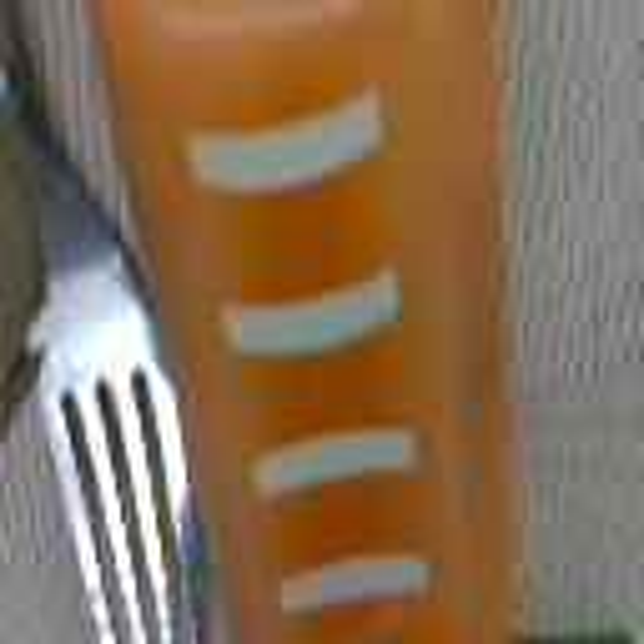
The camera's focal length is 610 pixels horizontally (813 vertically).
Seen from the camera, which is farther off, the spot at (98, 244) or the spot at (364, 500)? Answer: The spot at (98, 244) is more distant.
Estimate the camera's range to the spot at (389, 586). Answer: 0.086 m or so.
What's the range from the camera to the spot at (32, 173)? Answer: It's 0.099 m away.
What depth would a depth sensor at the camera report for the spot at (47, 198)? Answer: I'd estimate 0.101 m.
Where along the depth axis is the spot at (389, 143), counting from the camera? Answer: Roughly 0.067 m.
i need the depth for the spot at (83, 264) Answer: Around 0.104 m.
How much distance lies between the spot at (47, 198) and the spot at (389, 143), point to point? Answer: Approximately 0.062 m.
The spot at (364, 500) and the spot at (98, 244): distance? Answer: The distance is about 0.056 m.
